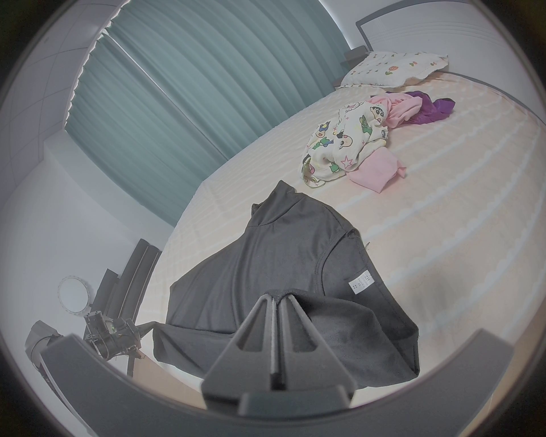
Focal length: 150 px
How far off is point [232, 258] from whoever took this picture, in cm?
35.2 centimeters

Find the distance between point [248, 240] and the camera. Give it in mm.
350 millimeters

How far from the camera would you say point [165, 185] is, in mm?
1745 millimeters

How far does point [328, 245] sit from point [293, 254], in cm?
6.5 centimeters

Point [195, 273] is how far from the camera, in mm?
404 millimeters

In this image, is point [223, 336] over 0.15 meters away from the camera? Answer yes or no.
yes

